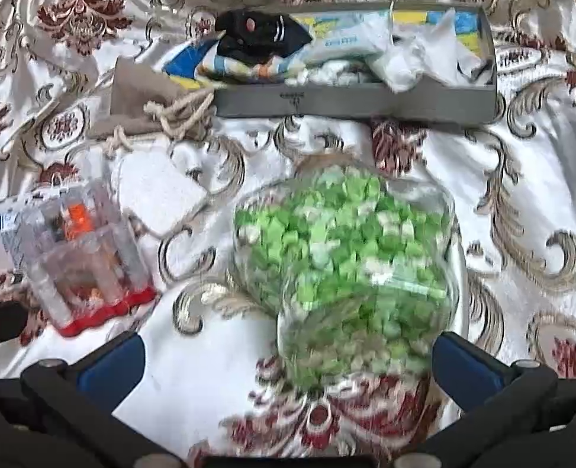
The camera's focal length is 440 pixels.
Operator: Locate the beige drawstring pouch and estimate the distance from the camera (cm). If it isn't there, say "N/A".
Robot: [140, 102], 47.8 cm
